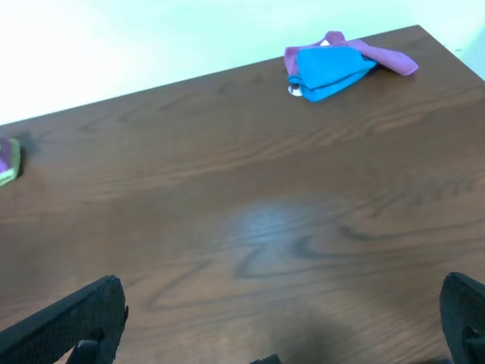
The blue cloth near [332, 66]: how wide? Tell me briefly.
The physical width of the blue cloth near [332, 66] comes out to 146 mm.
